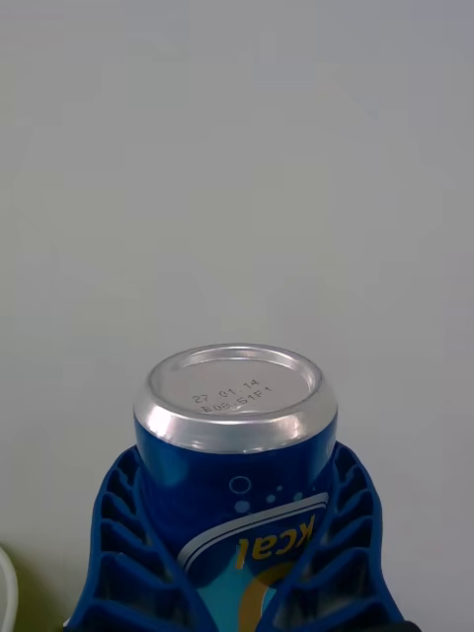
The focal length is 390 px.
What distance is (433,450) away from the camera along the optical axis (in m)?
0.222

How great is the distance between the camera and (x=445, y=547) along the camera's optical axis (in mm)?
239

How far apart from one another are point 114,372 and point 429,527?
217 millimetres

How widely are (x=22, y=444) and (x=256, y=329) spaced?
18.8cm

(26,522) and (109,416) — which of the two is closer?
(109,416)

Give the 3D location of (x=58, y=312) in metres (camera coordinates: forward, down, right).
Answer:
(0.236, -0.004, -0.106)

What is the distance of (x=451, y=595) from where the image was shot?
9.80 inches

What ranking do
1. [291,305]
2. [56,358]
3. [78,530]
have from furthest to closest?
1. [78,530]
2. [56,358]
3. [291,305]

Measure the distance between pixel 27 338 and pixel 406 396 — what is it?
9.08 inches

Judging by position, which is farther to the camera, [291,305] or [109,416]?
[109,416]

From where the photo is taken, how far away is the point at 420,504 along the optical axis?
0.763ft

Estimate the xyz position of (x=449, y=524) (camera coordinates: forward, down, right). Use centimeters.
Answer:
(23.4, 12.6, 13.2)

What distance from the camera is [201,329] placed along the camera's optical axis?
0.224m

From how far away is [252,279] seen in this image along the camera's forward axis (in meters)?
0.215

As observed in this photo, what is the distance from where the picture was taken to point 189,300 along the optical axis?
22.1 centimetres

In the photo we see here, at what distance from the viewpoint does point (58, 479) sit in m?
0.275

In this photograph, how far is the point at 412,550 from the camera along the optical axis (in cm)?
24.4

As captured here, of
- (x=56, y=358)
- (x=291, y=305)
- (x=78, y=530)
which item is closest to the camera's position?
(x=291, y=305)

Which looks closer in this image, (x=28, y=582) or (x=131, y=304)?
(x=131, y=304)

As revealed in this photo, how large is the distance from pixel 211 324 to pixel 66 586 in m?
0.259

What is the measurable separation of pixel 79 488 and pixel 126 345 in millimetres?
122

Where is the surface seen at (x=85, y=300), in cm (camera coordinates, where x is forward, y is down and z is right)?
(23.3, -1.1, -8.9)

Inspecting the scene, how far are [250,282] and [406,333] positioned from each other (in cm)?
8.9
